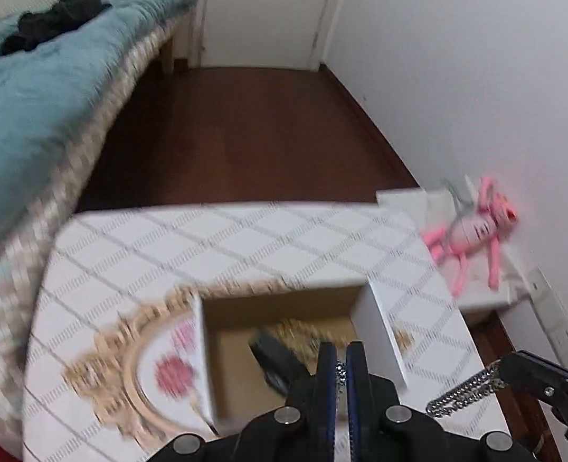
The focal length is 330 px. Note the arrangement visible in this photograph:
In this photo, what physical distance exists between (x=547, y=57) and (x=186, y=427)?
1.054 meters

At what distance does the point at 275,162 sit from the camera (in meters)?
1.293

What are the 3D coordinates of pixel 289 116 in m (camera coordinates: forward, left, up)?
(1.585, -0.011, 0.582)

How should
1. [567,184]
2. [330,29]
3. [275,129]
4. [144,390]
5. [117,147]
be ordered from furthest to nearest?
[330,29] > [275,129] > [117,147] > [567,184] > [144,390]

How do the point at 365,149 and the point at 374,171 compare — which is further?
the point at 365,149

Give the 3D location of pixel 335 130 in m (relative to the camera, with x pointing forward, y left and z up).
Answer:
(1.562, -0.247, 0.509)

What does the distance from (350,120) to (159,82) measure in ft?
3.816

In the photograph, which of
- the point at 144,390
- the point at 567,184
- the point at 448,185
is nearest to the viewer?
the point at 144,390

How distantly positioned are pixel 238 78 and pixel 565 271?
194.2 cm

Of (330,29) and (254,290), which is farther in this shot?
(330,29)

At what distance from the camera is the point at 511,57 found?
0.670m

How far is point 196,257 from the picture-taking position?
1.293ft

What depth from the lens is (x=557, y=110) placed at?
0.558 metres

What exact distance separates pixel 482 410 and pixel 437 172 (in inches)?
37.55

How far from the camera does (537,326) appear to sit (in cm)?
65.3

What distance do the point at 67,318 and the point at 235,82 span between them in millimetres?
1799

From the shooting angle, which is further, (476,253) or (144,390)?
(476,253)

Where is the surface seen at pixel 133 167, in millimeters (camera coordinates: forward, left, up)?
(1167, 597, 256)

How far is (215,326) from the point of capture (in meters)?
0.322

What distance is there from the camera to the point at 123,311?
12.97 inches

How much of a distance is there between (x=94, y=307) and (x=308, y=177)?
3.357 ft

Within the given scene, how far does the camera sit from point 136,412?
0.257 meters

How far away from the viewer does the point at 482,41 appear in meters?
0.764
